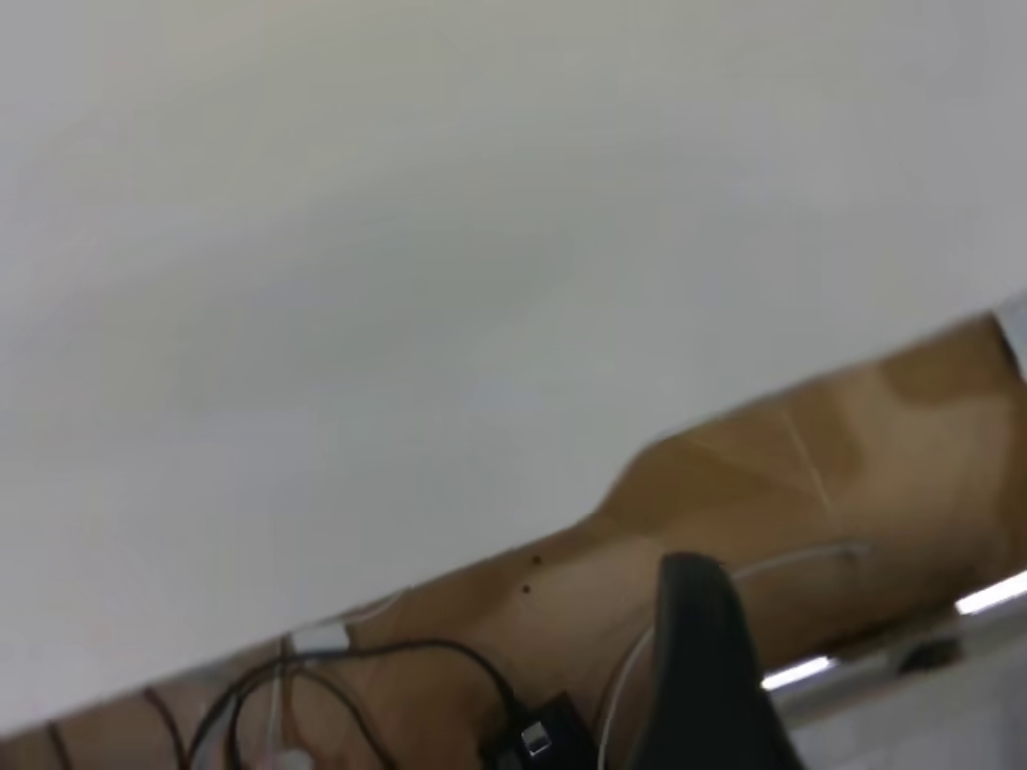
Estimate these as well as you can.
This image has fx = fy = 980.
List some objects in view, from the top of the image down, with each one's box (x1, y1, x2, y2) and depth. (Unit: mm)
white cable: [597, 541, 870, 770], 1206 mm
black cable: [186, 638, 526, 767], 1132 mm
white cable: [265, 638, 284, 770], 1139 mm
black cable: [143, 688, 189, 770], 1150 mm

